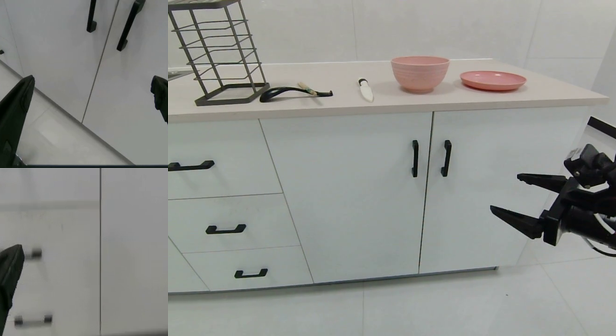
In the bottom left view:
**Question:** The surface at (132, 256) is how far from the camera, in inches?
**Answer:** 23.6 inches

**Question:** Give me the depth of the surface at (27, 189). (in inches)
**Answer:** 19.9 inches

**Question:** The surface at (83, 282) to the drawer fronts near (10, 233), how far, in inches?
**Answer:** 8.3 inches

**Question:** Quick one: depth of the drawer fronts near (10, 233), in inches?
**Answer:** 21.8 inches

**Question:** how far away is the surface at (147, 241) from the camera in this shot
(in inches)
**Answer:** 22.9 inches

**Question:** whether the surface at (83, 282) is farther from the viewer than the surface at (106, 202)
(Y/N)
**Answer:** Y

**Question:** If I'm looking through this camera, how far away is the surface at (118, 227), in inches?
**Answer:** 22.0 inches

